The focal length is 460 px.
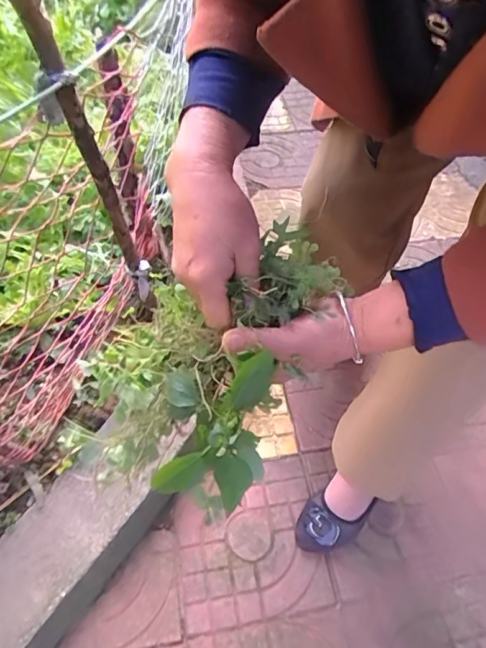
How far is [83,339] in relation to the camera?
0.773 metres

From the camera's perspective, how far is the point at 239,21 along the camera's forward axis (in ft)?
1.199

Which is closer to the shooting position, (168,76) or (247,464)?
(247,464)

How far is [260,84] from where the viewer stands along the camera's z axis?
39.6 centimetres

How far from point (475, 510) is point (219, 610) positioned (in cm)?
49.5

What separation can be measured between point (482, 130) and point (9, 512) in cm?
75.3

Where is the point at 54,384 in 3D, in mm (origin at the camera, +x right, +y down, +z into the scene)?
(-298, 96, 733)

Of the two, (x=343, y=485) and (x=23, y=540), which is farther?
(x=343, y=485)

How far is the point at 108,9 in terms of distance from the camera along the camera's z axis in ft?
4.585

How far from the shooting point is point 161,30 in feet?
4.426

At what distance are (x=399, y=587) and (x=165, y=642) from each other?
38.8cm

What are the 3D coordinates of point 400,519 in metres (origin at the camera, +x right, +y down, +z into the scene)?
(0.282, 0.350, 0.833)

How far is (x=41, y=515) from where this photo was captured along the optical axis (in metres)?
0.688

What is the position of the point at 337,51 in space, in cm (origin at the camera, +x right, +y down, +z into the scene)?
(5.2, -14.9, 25.5)

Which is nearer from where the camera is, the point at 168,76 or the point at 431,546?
the point at 431,546

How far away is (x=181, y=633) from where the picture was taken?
0.703m

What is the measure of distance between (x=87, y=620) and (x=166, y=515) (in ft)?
0.595

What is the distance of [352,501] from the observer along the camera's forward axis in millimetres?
776

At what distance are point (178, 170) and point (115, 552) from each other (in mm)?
621

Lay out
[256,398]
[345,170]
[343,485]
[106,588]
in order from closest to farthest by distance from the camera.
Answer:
[256,398], [345,170], [106,588], [343,485]

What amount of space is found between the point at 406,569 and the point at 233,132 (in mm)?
765

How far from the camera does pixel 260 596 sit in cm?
74.3

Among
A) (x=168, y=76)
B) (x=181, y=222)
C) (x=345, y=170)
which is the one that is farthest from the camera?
(x=168, y=76)
